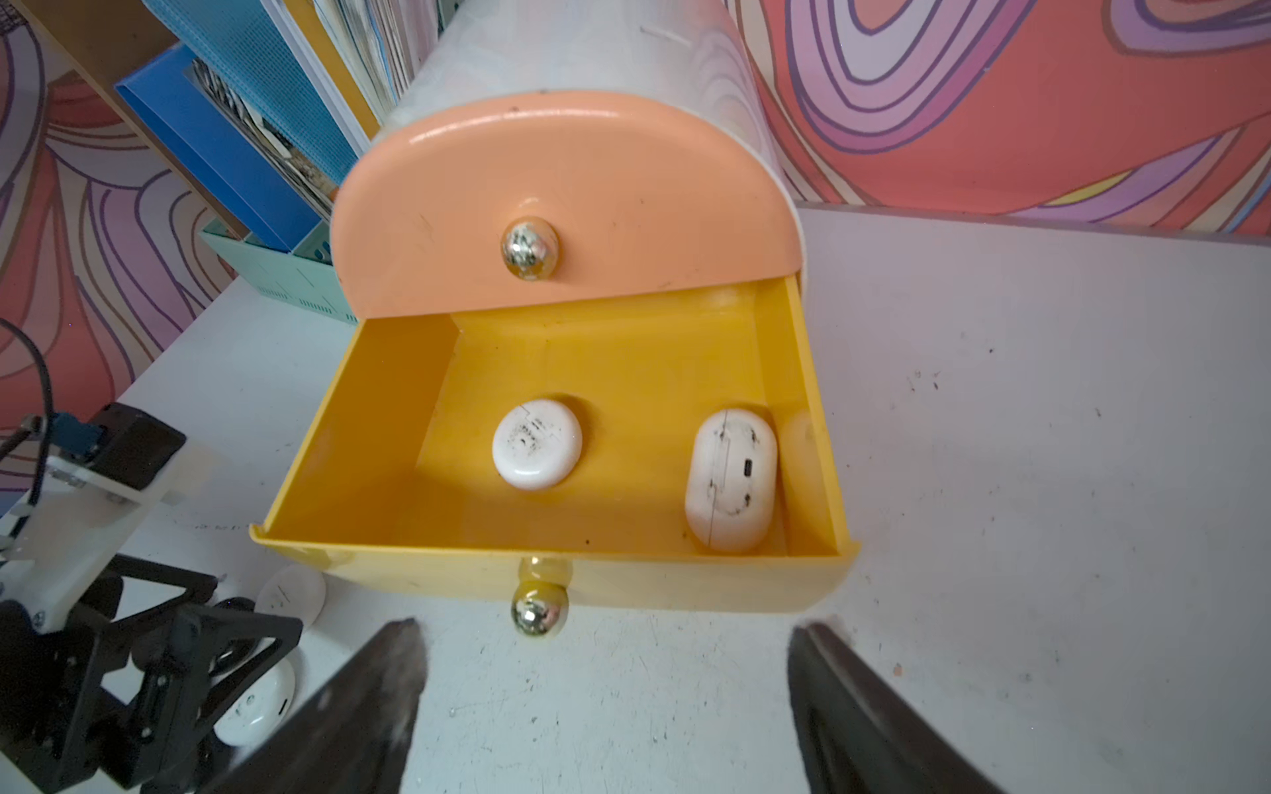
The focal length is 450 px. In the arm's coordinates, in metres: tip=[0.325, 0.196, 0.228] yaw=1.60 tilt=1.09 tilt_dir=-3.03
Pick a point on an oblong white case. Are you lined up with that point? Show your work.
Oblong white case: at (731, 478)
Going straight down, the gripper lands at: (671, 706)
Offset right in the image: about 0.040 m
Offset up in the image: about 0.078 m
Image right, in the arm's axes = (cos(yaw), sin(yaw)) = (cos(1.60), sin(1.60)) = (-0.029, 1.000)
Image up, in the arm's axes = (-sin(yaw), cos(yaw)) = (-1.000, -0.029)
Move = offset right * image right + offset up * image up = 0.040 * (-0.029, 1.000) + 0.078 * (-1.000, -0.029) = (-0.079, 0.038) m
Goal = tip + move = (0.325, 0.196) + (-0.079, 0.038) = (0.246, 0.234) m
Distance to move = sqrt((-0.079)^2 + 0.038^2) = 0.088 m
Lined up (within 0.02 m)? 0.088 >= 0.02, so no
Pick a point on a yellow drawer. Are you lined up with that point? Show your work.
Yellow drawer: at (814, 411)
Going straight down, the gripper lands at: (671, 706)
Offset right in the image: about 0.066 m
Offset up in the image: about 0.075 m
Image right, in the arm's axes = (cos(yaw), sin(yaw)) = (cos(1.60), sin(1.60)) = (-0.029, 1.000)
Image up, in the arm's axes = (-sin(yaw), cos(yaw)) = (-1.000, -0.029)
Move = offset right * image right + offset up * image up = 0.066 * (-0.029, 1.000) + 0.075 * (-1.000, -0.029) = (-0.077, 0.064) m
Goal = tip + move = (0.325, 0.196) + (-0.077, 0.064) = (0.248, 0.260) m
Distance to move = sqrt((-0.077)^2 + 0.064^2) = 0.100 m
Lined up (within 0.02 m)? 0.100 >= 0.02, so no
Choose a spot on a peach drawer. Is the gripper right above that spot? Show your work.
Peach drawer: at (564, 199)
Going straight down, the gripper lands at: (671, 706)
Offset right in the image: about -0.018 m
Offset up in the image: about 0.141 m
Image right, in the arm's axes = (cos(yaw), sin(yaw)) = (cos(1.60), sin(1.60)) = (-0.029, 1.000)
Image up, in the arm's axes = (-sin(yaw), cos(yaw)) = (-1.000, -0.029)
Move = offset right * image right + offset up * image up = -0.018 * (-0.029, 1.000) + 0.141 * (-1.000, -0.029) = (-0.140, -0.022) m
Goal = tip + move = (0.325, 0.196) + (-0.140, -0.022) = (0.185, 0.174) m
Distance to move = sqrt((-0.140)^2 + (-0.022)^2) = 0.142 m
Lined up (within 0.02 m)? 0.142 >= 0.02, so no
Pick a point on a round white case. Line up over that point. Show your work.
Round white case: at (537, 444)
Going straight down, the gripper lands at: (671, 706)
Offset right in the image: about -0.060 m
Offset up in the image: about 0.109 m
Image right, in the arm's axes = (cos(yaw), sin(yaw)) = (cos(1.60), sin(1.60)) = (-0.029, 1.000)
Image up, in the arm's axes = (-sin(yaw), cos(yaw)) = (-1.000, -0.029)
Move = offset right * image right + offset up * image up = -0.060 * (-0.029, 1.000) + 0.109 * (-1.000, -0.029) = (-0.107, -0.063) m
Goal = tip + move = (0.325, 0.196) + (-0.107, -0.063) = (0.218, 0.133) m
Distance to move = sqrt((-0.107)^2 + (-0.063)^2) = 0.124 m
Lined up to begin with (within 0.02 m)? 0.124 >= 0.02, so no
